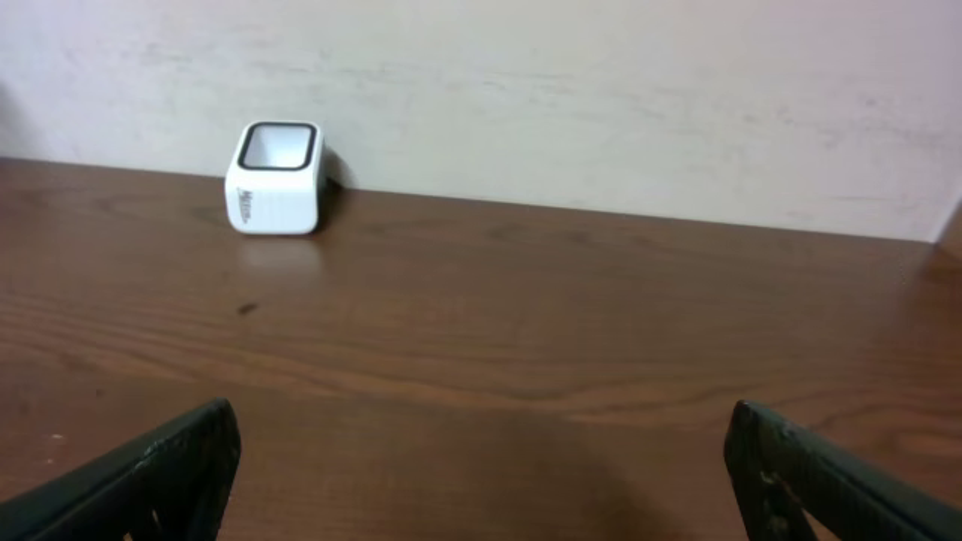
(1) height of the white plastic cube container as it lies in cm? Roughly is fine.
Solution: 9 cm
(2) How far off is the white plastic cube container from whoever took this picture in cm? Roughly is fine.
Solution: 48 cm
